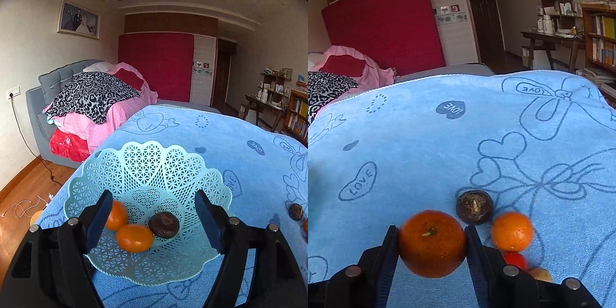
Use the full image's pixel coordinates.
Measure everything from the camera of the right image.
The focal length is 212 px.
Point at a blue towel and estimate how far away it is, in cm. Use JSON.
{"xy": [419, 142], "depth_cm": 35.0}
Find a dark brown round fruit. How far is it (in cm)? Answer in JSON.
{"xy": [474, 207], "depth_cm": 20.6}
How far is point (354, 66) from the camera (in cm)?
180.8
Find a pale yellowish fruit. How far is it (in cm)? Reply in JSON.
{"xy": [540, 274], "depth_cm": 14.0}
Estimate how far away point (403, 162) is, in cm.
31.9
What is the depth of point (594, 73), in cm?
129.0
